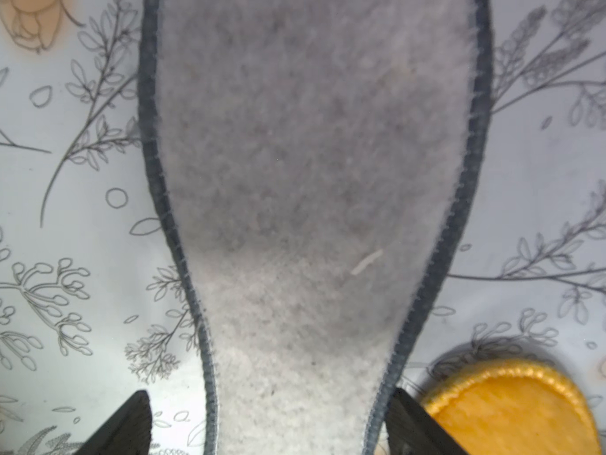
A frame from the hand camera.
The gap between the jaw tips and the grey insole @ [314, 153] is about seventy-four millimetres.
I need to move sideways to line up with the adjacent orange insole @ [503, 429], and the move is seventy-five millimetres right.
